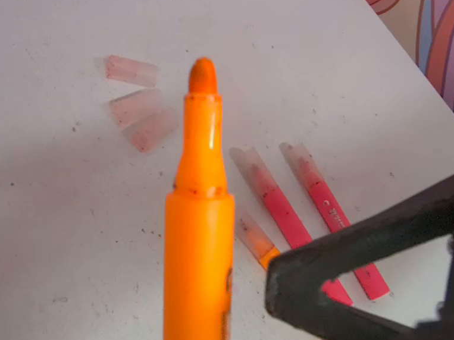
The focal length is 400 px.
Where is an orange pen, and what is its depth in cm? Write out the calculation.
Location: (199, 204)
Edges: (164, 307), (229, 308)
Span in pixels = sqrt((229 - 164)^2 + (308 - 307)^2) = 65 px
True span: about 1.4 cm
Distance from the camera = focal length * true span / span in pixels = 400 * 1.4 / 65 = 8.6 cm
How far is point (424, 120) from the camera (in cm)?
47.9
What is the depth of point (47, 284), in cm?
21.2
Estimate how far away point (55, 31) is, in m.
0.286
